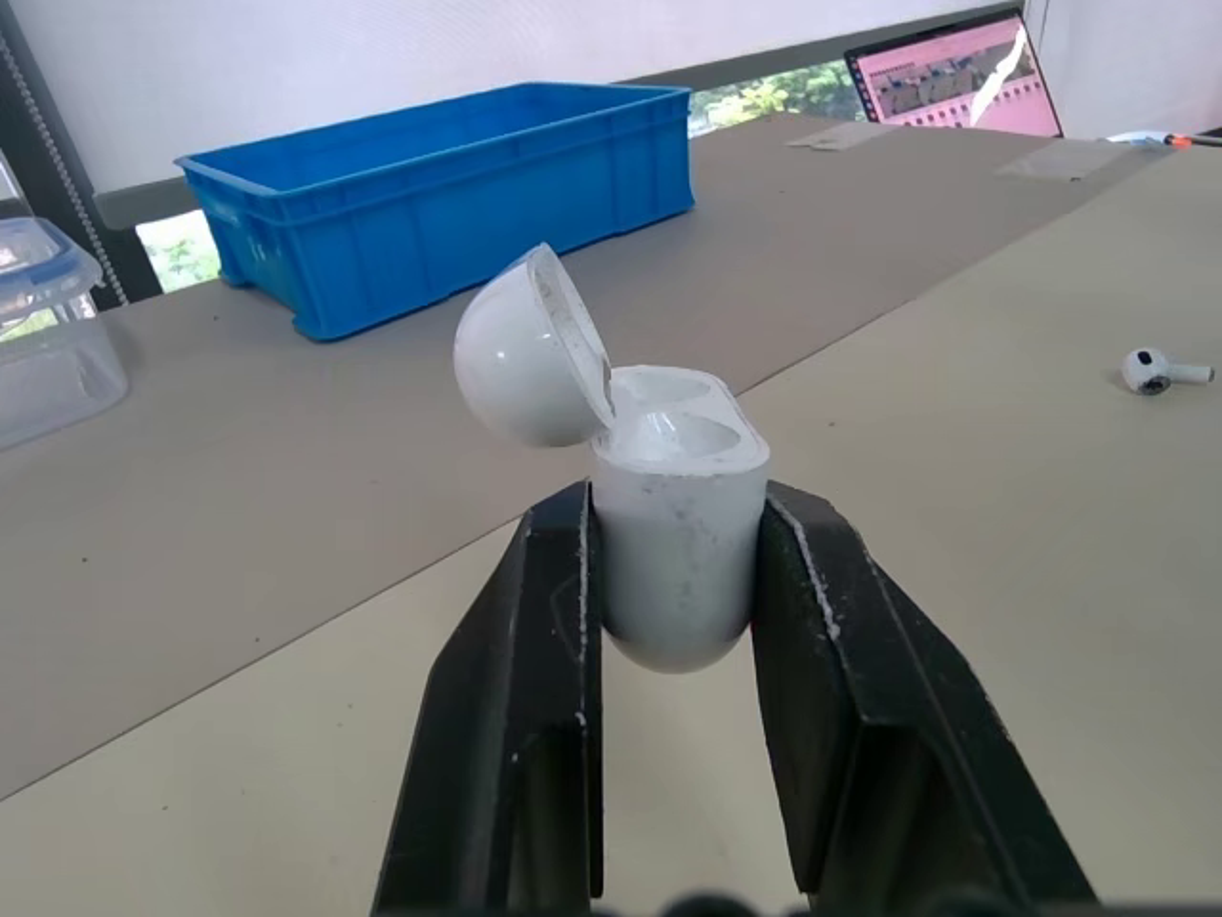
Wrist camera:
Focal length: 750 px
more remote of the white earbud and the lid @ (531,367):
the white earbud
